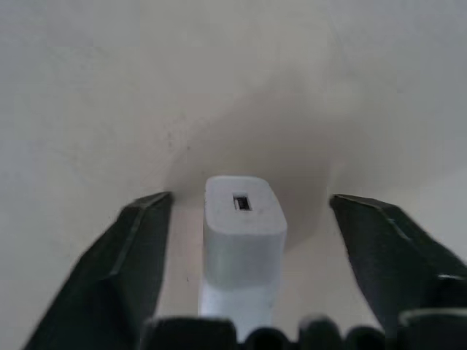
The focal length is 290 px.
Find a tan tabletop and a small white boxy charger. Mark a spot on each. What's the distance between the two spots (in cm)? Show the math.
Tan tabletop: pixel (110, 87), depth ≈ 9.5 cm
Small white boxy charger: pixel (242, 233), depth ≈ 7.8 cm
Gap across the image ≈ 6.2 cm
Depth gap = 9.5 − 7.8 = 1.7 cm
Distance = √(gap across the image² + depth gap²) = √(6.2² + 1.7²) = 6.4 cm
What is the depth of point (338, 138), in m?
0.104
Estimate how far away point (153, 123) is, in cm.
9.9
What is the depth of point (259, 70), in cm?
9.4
